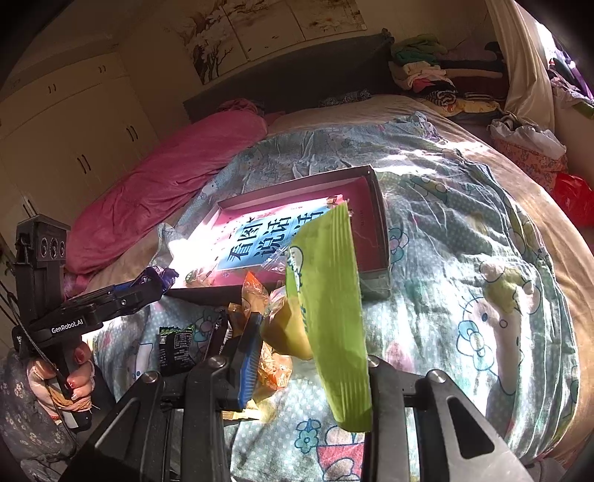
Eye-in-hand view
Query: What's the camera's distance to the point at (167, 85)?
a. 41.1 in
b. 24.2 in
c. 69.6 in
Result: c
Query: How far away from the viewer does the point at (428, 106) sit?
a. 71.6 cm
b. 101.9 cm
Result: b
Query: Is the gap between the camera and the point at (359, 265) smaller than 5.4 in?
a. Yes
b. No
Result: b
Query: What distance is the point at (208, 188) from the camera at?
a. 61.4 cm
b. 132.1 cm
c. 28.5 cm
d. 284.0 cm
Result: a
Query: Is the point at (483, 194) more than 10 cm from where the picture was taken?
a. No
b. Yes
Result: b
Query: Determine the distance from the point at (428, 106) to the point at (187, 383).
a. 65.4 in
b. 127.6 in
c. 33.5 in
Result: a
